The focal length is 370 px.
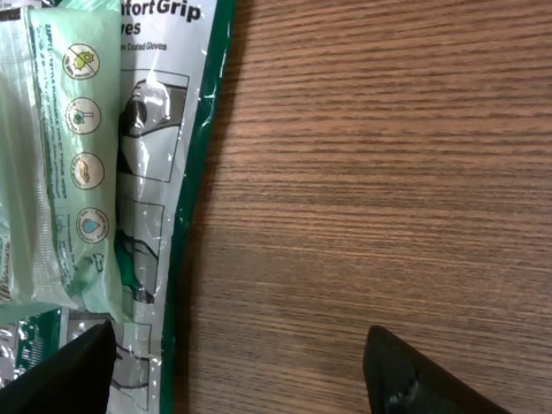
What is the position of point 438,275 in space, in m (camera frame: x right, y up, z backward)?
(0.054, -0.023, -0.129)

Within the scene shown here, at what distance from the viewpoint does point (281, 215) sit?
140 mm

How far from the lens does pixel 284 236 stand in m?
0.141

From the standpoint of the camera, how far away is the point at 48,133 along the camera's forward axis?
0.124 m

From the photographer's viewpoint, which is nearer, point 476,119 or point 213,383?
point 476,119

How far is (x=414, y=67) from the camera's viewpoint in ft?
0.409

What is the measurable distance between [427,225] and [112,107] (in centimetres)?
11.6

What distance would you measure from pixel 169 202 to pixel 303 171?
0.050m

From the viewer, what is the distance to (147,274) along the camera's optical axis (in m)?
0.137

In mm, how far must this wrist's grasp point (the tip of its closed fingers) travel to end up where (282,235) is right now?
54

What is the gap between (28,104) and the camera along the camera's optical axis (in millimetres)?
121

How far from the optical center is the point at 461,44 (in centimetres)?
12.1

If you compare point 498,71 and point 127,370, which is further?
point 127,370

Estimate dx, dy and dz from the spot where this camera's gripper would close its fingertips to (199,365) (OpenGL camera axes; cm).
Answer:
(-2.3, -3.3, -6.2)

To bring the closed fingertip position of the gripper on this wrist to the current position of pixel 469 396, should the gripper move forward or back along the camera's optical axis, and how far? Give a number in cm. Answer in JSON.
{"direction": "back", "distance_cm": 3.0}

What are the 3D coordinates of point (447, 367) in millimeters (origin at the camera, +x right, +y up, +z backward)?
(58, -54, -132)

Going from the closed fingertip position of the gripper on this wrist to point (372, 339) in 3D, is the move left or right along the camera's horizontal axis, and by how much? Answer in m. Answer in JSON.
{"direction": "right", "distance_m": 0.033}

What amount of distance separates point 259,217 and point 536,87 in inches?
3.76

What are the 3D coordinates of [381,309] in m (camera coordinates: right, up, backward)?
(0.036, -0.036, -0.135)

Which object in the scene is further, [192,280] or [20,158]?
[192,280]

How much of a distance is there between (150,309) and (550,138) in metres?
0.144

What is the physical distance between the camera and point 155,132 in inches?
5.18

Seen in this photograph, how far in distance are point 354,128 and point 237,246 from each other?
62mm

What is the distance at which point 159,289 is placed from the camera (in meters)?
0.139

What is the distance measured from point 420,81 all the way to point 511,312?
0.079 meters
